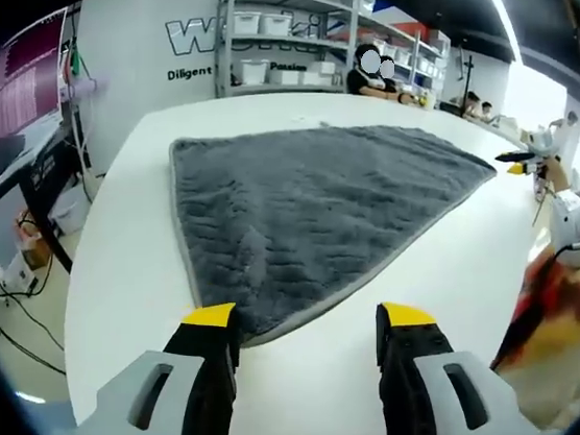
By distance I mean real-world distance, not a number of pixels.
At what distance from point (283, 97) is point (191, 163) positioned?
0.772 m

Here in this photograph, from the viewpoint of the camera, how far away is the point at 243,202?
0.751 ft

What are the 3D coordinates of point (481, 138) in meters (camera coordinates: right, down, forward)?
(1.001, -0.412, 0.779)

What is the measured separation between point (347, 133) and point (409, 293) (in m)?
0.378

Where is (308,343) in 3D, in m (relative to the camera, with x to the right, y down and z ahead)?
(0.010, 0.081, 0.125)

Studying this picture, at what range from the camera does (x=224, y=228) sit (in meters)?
0.197

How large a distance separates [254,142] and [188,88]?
2.452 metres

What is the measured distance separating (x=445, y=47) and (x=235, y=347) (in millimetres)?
5923

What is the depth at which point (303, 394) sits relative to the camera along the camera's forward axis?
9.7 cm

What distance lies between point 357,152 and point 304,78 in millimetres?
2317

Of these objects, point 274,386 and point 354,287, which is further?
point 354,287

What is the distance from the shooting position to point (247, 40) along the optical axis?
2008mm

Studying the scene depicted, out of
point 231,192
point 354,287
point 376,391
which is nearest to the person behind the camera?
point 376,391

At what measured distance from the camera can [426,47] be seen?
2.568 meters

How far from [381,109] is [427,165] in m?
0.665

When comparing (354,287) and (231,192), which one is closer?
(354,287)

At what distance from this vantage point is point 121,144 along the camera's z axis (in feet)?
6.186

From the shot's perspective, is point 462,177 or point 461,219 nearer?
point 461,219

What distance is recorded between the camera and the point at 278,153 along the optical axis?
1.068 ft

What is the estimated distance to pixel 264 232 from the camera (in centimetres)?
19.7

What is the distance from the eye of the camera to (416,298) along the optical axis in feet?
0.484

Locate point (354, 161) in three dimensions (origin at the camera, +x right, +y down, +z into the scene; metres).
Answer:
(0.099, -0.088, 0.327)

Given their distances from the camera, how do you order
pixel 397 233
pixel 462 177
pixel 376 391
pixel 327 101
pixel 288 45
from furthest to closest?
1. pixel 288 45
2. pixel 327 101
3. pixel 462 177
4. pixel 397 233
5. pixel 376 391
